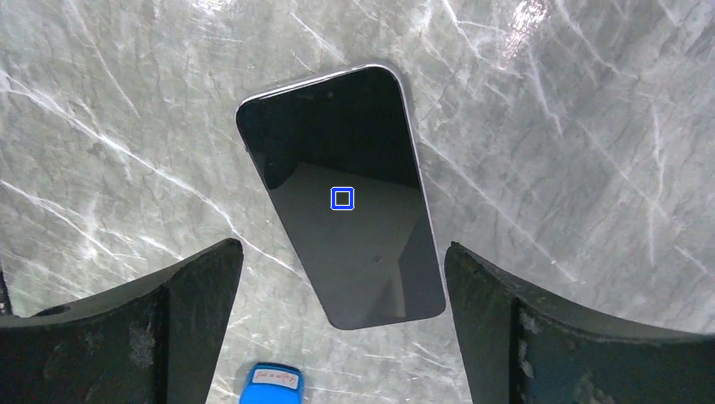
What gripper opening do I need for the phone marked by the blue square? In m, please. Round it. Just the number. 0.07
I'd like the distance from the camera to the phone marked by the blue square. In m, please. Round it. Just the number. 0.17
